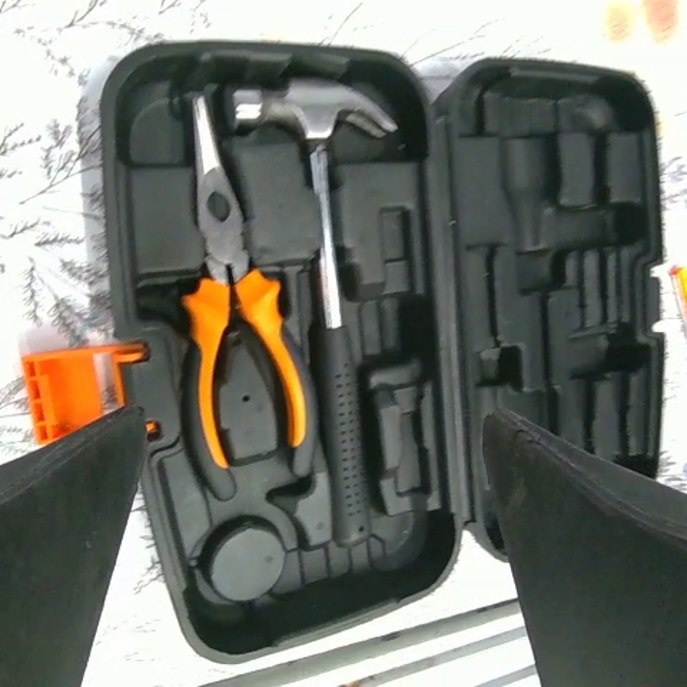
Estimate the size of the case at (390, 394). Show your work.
True size ~ 25.2 cm
Edges: (375, 51), (400, 605)
Size in the image = sqrt((400 - 375)**2 + (605 - 51)**2) = 555 px
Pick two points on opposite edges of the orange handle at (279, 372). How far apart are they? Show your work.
True size ~ 7.7 cm
Edges: (253, 271), (298, 445)
Size in the image = sqrt((298 - 253)**2 + (445 - 271)**2) = 180 px
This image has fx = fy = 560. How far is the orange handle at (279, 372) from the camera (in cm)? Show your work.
Distance = focal length * true size / size in the image = 560 * 7.7 / 180 = 24.0 cm
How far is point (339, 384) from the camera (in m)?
0.25
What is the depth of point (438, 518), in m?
0.28
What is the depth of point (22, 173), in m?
0.21
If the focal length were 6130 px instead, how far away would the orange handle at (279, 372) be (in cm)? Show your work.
Distance = focal length * true size / size in the image = 6130 * 7.7 / 180 = 262.2 cm
